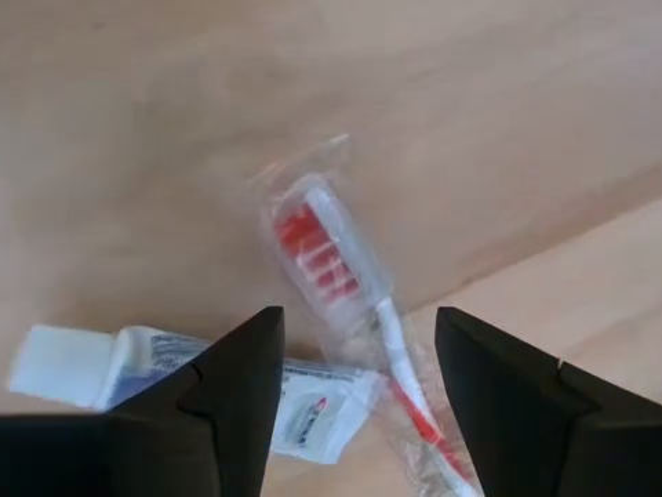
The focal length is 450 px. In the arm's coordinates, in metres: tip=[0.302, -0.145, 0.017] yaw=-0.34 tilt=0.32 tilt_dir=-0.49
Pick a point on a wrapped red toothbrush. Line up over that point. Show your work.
Wrapped red toothbrush: at (339, 298)
Going straight down, the gripper lands at: (342, 303)
Gap right in the picture: about -0.001 m
Gap up in the picture: about 0.002 m
Picture right, in the arm's axes = (cos(yaw), sin(yaw)) = (cos(-0.34), sin(-0.34)) = (0.943, -0.333)
Picture up, in the arm's axes = (-sin(yaw), cos(yaw)) = (0.333, 0.943)
Move = gap right * picture right + gap up * picture up = -0.001 * (0.943, -0.333) + 0.002 * (0.333, 0.943) = (0.000, 0.002) m
Target = tip + move = (0.302, -0.145) + (0.000, 0.002) = (0.302, -0.143) m
Length of the move = sqrt(0.000^2 + 0.002^2) = 0.002 m
Lined up already (within 0.02 m)? 0.002 < 0.02, so yes
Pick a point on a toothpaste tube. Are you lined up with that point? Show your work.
Toothpaste tube: at (139, 362)
Going straight down, the gripper lands at: (342, 303)
Gap right in the picture: about -0.052 m
Gap up in the picture: about 0.000 m
Picture right, in the arm's axes = (cos(yaw), sin(yaw)) = (cos(-0.34), sin(-0.34)) = (0.943, -0.333)
Picture up, in the arm's axes = (-sin(yaw), cos(yaw)) = (0.333, 0.943)
Move = gap right * picture right + gap up * picture up = -0.052 * (0.943, -0.333) + 0.000 * (0.333, 0.943) = (-0.049, 0.017) m
Target = tip + move = (0.302, -0.145) + (-0.049, 0.017) = (0.253, -0.128) m
Length of the move = sqrt((-0.049)^2 + 0.017^2) = 0.052 m
Lined up (within 0.02 m)? 0.052 >= 0.02, so no
